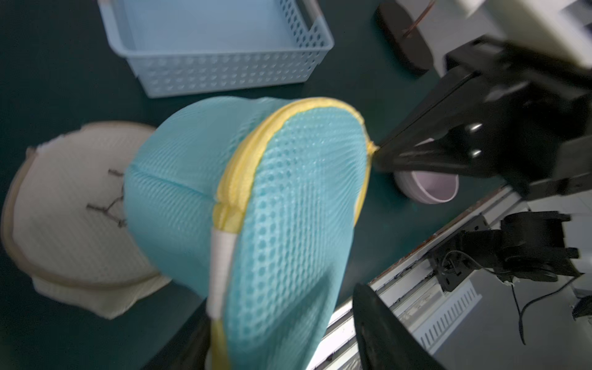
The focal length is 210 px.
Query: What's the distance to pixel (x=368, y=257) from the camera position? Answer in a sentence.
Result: The z-distance from the camera to pixel (x=368, y=257) is 0.345m.
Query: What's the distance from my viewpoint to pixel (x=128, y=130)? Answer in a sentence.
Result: Looking through the camera, pixel (x=128, y=130) is about 0.229m away.
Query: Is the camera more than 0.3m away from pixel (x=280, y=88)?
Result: Yes.
